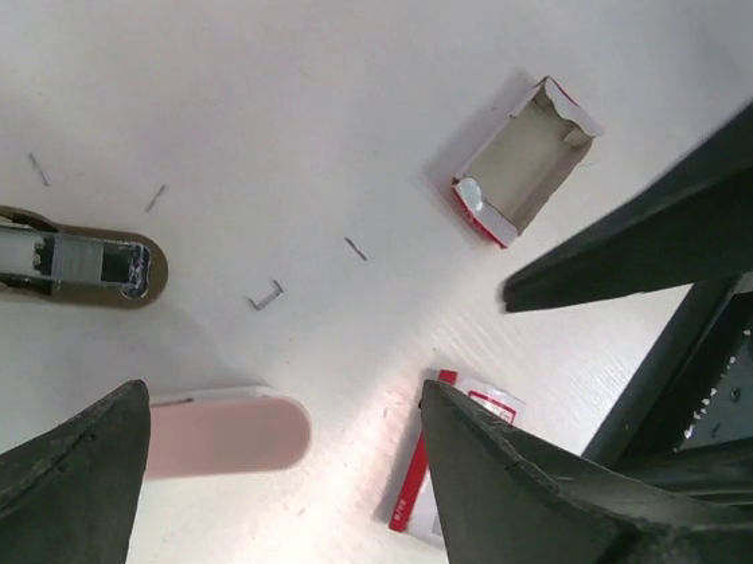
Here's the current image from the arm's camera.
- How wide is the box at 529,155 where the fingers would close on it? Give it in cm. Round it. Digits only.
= 4
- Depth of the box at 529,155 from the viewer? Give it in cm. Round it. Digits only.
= 27
